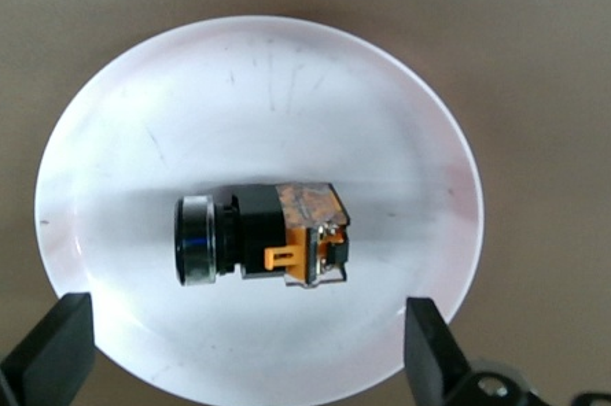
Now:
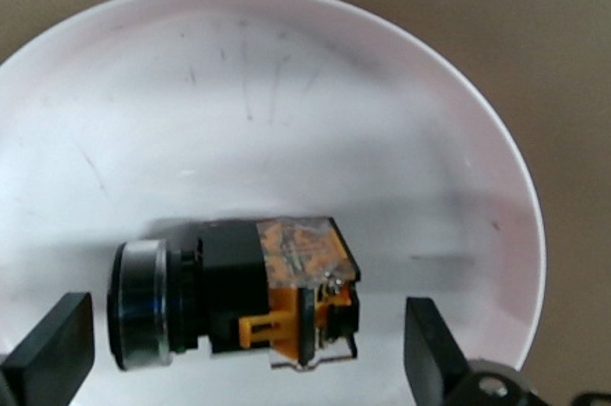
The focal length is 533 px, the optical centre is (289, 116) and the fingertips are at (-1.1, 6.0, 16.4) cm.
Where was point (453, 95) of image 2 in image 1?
[420, 98]
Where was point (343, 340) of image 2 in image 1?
[337, 268]
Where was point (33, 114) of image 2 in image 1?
[114, 104]
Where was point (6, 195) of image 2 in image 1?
[91, 163]
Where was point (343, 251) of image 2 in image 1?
[338, 206]
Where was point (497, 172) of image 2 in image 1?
[450, 153]
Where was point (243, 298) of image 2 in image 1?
[267, 235]
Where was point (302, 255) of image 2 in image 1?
[309, 208]
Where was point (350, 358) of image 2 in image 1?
[342, 281]
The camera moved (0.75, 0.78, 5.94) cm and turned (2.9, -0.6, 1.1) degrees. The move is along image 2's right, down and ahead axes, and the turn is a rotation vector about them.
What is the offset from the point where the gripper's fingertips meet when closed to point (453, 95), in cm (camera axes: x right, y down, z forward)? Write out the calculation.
In image 1: (420, 98)
Lens distortion: small
Corrected for the turn = (420, 98) rotated by (-2.9, 0.6, -1.1) degrees = (426, 122)
Disparity in x = 426 - 453 = -27 px
Pixels from centre = 426 - 289 = 137 px
Depth = (focal length * move right - pixels from centre * move ahead) / disparity = (533 * 0.75 - 137 * 5.94) / (-27) = (399.75 - 813.78) / (-27) = -414.03 / (-27) = 15.3 cm
Right of the camera = (x - centre x) * depth / focal length = (453 - 289) * 15.3 / 533 = 4.7 cm
Down from the camera = (y - centre y) * depth / focal length = (95 - 116) * 15.3 / 533 = -0.6 cm
From the fingertips = (right, down, depth) - fingertips = (4.7, -0.6, 15.3) - (-1.1, 6.0, 16.4) = (5.8, -6.6, -1.1) cm
Between the fingers? no
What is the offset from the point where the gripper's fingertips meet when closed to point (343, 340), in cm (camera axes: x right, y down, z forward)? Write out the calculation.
In image 1: (337, 268)
Lens distortion: small
Corrected for the turn = (337, 268) rotated by (-2.9, 0.6, -1.1) degrees = (347, 297)
Disparity in y = 297 - 340 = -43 px
Pixels from centre = 297 - 116 = 181 px
Depth = (focal length * move down - pixels from centre * move ahead) / disparity = (533 * 0.78 - 181 * 5.94) / (-43) = (415.74 - 1075.14) / (-43) = -659.4 / (-43) = 15.3 cm
Right of the camera = (x - centre x) * depth / focal length = (343 - 289) * 15.3 / 533 = 1.6 cm
Down from the camera = (y - centre y) * depth / focal length = (340 - 116) * 15.3 / 533 = 6.4 cm
From the fingertips = (right, down, depth) - fingertips = (1.6, 6.4, 15.3) - (-1.1, 6.0, 16.4) = (2.7, 0.4, -1.1) cm
Between the fingers? maybe
